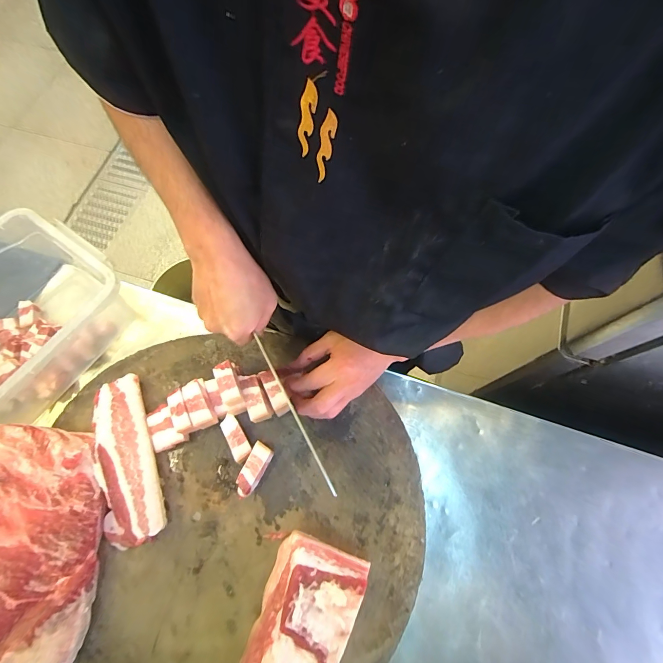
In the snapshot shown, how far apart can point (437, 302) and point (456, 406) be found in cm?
26.2

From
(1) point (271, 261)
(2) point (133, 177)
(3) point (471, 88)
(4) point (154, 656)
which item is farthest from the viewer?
(2) point (133, 177)

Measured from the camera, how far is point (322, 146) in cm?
22.4

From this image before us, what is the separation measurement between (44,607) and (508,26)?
56.6 centimetres

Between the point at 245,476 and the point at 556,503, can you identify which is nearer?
the point at 245,476

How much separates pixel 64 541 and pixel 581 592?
0.596m

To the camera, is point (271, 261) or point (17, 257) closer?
point (271, 261)

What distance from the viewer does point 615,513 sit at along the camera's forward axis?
18.11 inches

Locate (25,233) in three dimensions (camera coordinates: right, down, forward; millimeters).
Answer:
(-473, -152, 540)

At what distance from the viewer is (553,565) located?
1.442 ft

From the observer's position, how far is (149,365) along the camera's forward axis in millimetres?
464

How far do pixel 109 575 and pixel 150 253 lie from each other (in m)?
1.474

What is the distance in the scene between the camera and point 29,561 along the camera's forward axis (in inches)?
13.80

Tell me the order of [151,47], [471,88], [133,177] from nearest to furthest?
[471,88]
[151,47]
[133,177]

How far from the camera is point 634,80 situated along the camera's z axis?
0.156 meters

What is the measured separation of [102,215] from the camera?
1670mm

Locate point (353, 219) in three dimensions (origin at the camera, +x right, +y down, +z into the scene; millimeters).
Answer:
(17, -88, 274)

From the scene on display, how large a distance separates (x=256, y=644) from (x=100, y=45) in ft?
1.639

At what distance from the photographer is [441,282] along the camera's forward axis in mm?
291

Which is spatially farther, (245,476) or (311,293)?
(245,476)

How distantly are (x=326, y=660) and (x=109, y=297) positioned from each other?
48.2cm

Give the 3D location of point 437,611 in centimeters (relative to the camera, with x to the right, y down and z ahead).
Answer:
(13.1, 34.7, 43.4)

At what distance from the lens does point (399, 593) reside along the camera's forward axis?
37.2 cm
